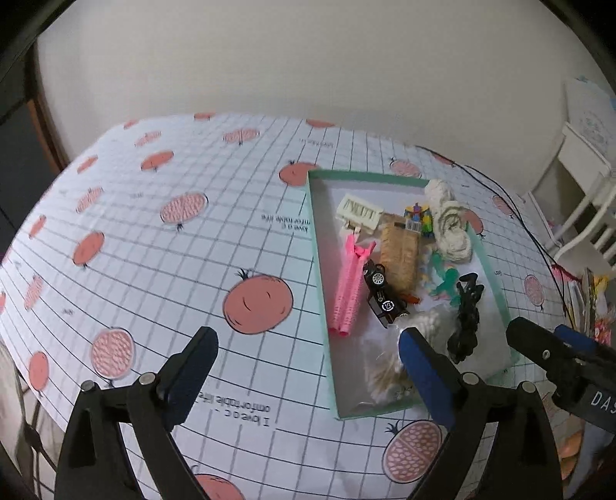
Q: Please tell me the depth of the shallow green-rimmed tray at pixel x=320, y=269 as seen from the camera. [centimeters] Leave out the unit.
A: 23.2
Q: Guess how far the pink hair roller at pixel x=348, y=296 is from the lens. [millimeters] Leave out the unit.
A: 215
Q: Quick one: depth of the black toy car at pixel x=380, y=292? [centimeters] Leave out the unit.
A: 20.1
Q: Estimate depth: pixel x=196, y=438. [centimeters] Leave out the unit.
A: 14.3
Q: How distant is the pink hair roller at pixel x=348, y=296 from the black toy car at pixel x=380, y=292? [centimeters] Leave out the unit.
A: 3.1
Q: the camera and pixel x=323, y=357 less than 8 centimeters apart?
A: no
